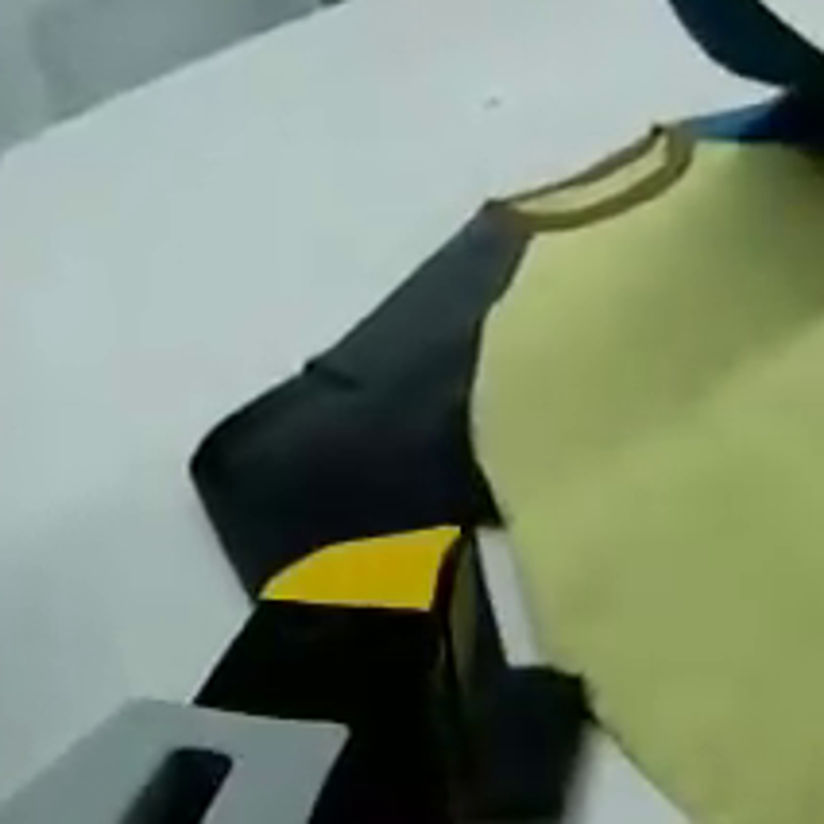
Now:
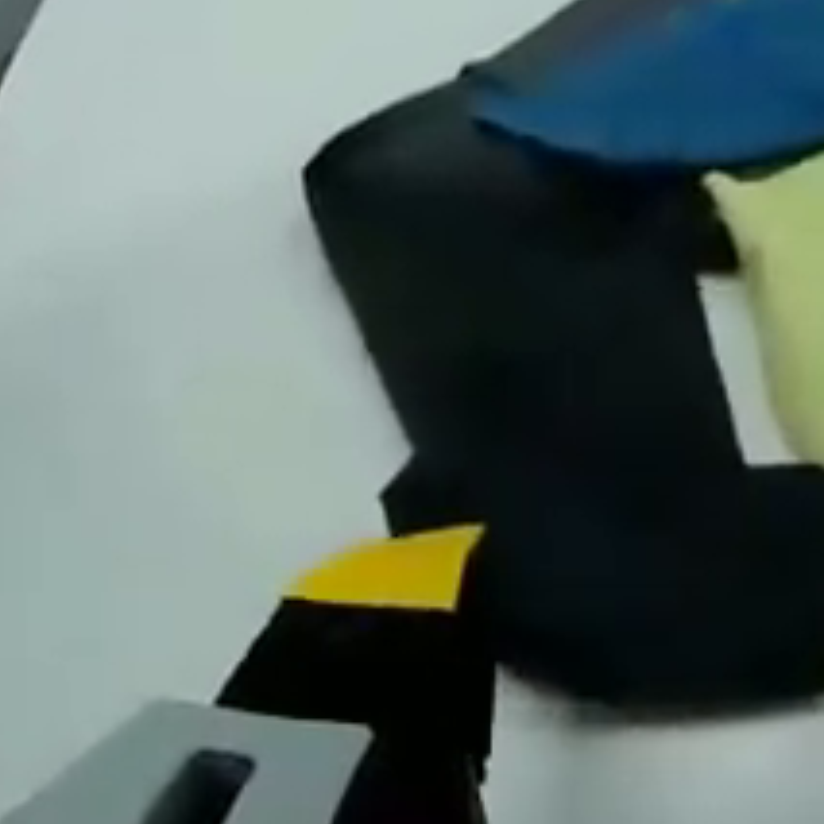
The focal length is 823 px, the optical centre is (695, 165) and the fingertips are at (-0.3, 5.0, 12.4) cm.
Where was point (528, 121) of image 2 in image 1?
[362, 415]
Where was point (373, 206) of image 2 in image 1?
[254, 498]
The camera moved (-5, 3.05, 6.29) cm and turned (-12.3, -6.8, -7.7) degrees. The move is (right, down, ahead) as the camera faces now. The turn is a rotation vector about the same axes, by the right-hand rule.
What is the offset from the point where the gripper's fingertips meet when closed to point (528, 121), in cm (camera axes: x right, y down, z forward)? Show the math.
Match in image 1: (362, 415)
Lens distortion: too large to triangulate
Estimated depth ≈ 25.9 cm
Right of the camera = (x - centre x) * depth / focal length = (528 - 695) * 25.9 / 823 = -5.3 cm
Down from the camera = (y - centre y) * depth / focal length = (121 - 165) * 25.9 / 823 = -1.4 cm
Offset = (right, down, depth) - fingertips = (-5.3, -1.4, 25.9) - (-0.3, 5.0, 12.4) = (-5.0, -6.4, 13.5) cm
Between the fingers? no
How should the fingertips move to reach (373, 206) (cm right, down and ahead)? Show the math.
Match in image 1: (254, 498)
Lens distortion: too large to triangulate
Estimated depth ≈ 22.4 cm
Right of the camera ≈ -9.3 cm
Down from the camera ≈ 1.2 cm
Offset = (right, down, depth) - fingertips = (-9.3, 1.2, 22.4) - (-0.3, 5.0, 12.4) = (-9.0, -3.8, 10.0) cm
Between the fingers? no
